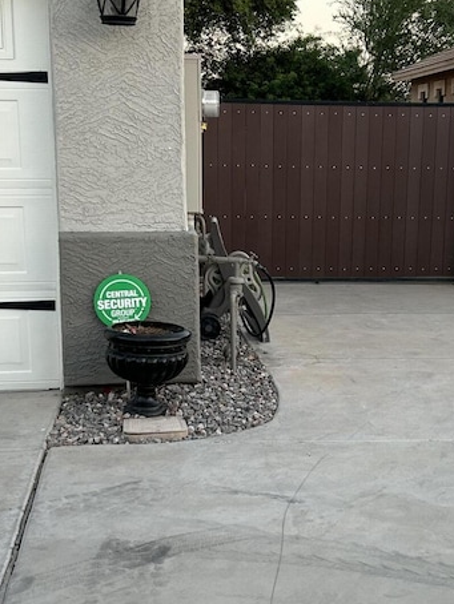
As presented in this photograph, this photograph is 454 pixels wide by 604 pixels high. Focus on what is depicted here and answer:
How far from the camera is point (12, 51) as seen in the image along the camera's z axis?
571 centimetres

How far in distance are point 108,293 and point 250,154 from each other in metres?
5.19

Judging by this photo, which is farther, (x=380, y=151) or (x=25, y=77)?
(x=380, y=151)

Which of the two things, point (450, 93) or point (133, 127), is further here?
point (450, 93)

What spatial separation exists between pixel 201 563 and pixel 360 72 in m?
28.0

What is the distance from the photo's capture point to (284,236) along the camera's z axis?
35.2 ft

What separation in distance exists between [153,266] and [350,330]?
8.80ft

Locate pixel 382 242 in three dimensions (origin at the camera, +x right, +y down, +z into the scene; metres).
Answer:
(1.77, -0.68, 10.72)

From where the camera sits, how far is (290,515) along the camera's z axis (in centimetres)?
402

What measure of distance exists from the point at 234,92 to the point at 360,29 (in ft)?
20.1

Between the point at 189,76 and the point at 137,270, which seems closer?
the point at 137,270

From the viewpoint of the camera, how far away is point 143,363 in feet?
17.1

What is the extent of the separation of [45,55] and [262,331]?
108 inches

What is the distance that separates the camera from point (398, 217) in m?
10.7

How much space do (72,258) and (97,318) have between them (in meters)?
0.39

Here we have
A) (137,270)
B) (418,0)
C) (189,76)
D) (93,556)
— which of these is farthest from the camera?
(418,0)

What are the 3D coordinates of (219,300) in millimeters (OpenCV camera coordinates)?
(-61, -15, 7530)

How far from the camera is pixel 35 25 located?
5.69m

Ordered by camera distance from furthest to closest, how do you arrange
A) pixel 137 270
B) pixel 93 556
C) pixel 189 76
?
pixel 189 76
pixel 137 270
pixel 93 556

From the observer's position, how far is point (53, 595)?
3.34 meters

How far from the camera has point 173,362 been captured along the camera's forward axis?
5.26m

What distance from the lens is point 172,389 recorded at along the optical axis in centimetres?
595

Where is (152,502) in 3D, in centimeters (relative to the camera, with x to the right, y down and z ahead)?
(-33, 88, 417)
